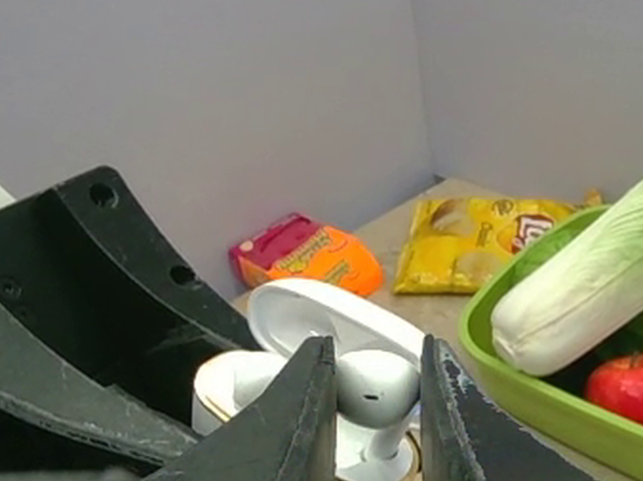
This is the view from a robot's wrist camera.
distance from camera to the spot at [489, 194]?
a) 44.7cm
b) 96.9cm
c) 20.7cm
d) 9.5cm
b

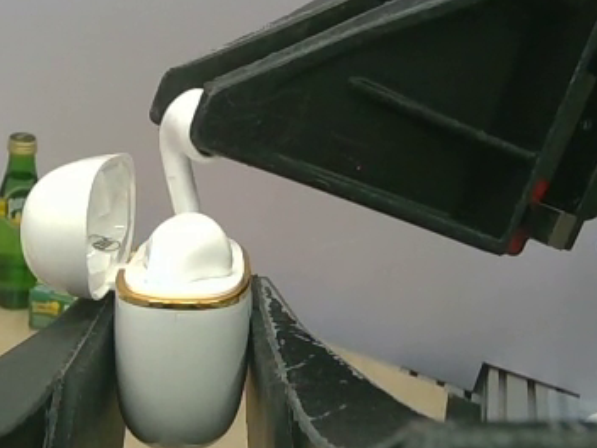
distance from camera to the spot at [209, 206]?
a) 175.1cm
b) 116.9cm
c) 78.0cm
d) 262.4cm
c

